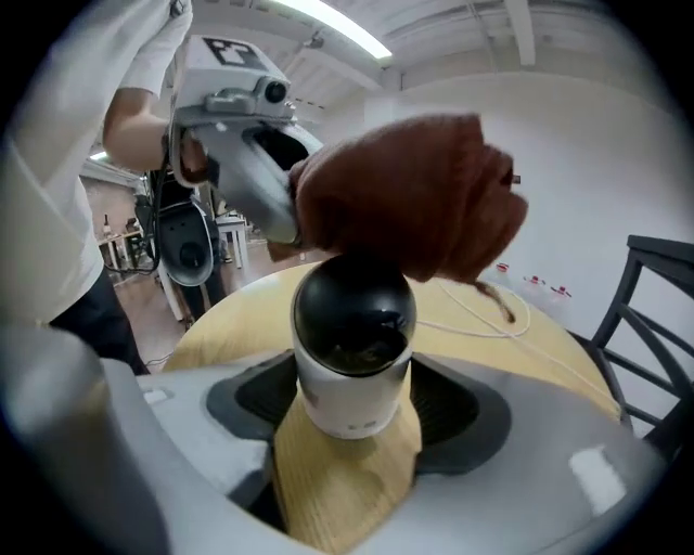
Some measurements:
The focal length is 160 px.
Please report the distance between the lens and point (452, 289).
Its depth is about 28.6 cm.
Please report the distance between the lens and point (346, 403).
Its depth is about 6.1 cm.
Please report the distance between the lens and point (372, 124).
Its depth is about 188.1 cm.
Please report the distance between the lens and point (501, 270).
Its depth is about 119.9 cm.
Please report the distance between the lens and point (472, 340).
Its depth is about 16.1 cm.
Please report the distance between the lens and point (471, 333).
Its depth is about 17.4 cm.
